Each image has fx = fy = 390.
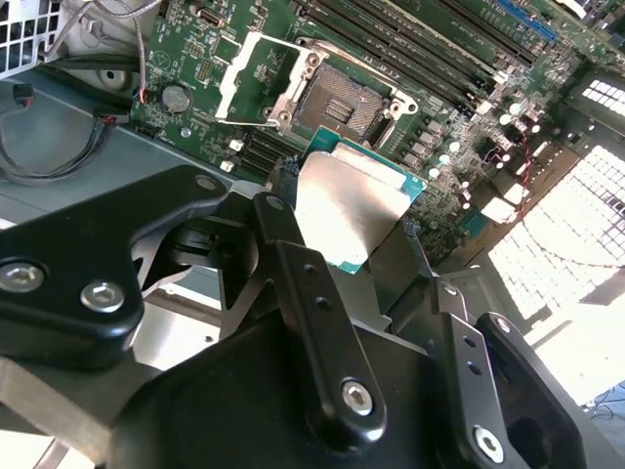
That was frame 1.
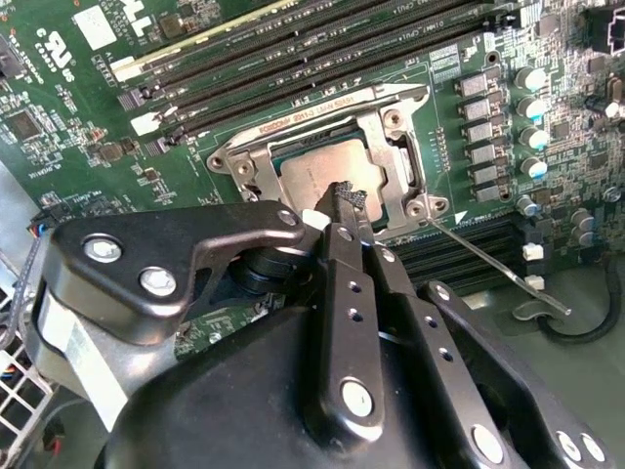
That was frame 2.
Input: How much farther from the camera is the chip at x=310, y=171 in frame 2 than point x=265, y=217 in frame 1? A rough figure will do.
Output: 7 centimetres
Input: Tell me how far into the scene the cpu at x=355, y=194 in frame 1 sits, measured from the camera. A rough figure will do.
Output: 14 centimetres
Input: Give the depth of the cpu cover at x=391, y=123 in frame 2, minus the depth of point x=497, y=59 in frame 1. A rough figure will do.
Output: -10 centimetres
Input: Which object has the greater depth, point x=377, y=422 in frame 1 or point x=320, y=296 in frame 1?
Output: Point x=320, y=296 in frame 1
